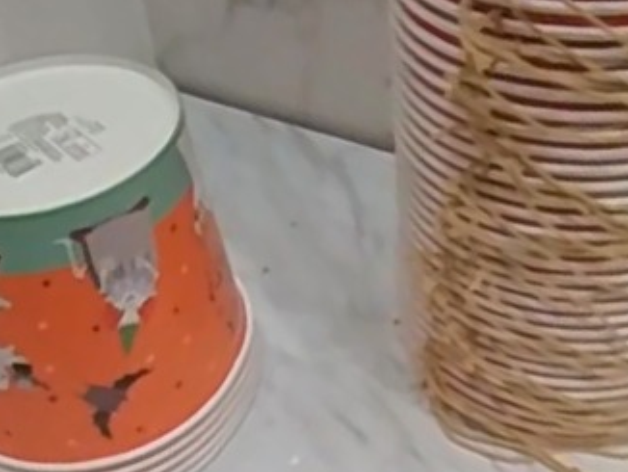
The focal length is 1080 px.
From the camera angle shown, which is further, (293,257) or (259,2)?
(259,2)

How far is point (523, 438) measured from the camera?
0.52 meters

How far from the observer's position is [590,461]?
0.52 m

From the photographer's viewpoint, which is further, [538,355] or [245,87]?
[245,87]

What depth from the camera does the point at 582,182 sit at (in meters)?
0.43

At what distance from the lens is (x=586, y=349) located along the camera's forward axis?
0.48 m

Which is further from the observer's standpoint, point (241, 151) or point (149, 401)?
point (241, 151)

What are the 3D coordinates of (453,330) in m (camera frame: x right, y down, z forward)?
(0.064, 0.043, 0.496)

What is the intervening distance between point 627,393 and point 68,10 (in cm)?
44.0

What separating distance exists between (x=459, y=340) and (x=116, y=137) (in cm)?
18.1

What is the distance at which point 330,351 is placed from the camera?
1.918 ft

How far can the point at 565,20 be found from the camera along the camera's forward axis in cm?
38.3

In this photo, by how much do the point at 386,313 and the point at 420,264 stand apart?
108 millimetres

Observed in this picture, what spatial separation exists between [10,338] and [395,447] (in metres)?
0.20

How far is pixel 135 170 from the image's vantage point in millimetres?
441

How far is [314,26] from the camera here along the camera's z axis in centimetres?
70.5

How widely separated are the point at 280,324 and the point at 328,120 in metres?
0.19

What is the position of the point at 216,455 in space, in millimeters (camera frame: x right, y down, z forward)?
(-48, 109, 533)

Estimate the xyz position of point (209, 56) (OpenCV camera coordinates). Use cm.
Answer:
(-7.5, -12.8, 76.9)

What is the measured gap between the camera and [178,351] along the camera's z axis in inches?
19.26

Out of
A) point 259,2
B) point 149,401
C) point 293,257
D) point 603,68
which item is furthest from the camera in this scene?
point 259,2

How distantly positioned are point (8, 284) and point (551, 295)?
0.751ft

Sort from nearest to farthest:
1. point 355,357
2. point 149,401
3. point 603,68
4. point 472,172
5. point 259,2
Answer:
1. point 603,68
2. point 472,172
3. point 149,401
4. point 355,357
5. point 259,2
